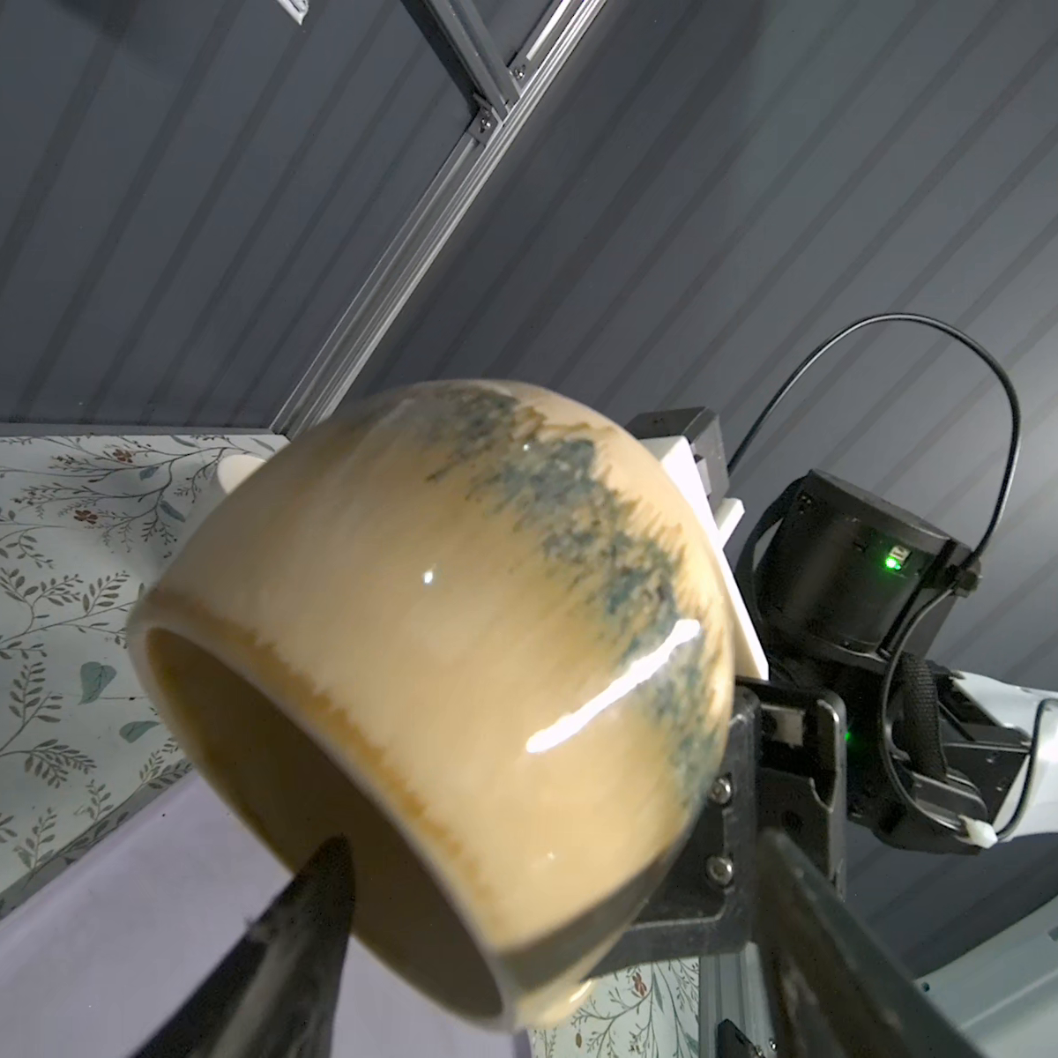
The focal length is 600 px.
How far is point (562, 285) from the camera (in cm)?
68.8
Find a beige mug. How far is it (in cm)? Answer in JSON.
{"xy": [431, 648], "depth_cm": 7.1}
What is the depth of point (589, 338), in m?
0.688
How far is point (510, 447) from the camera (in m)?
0.086
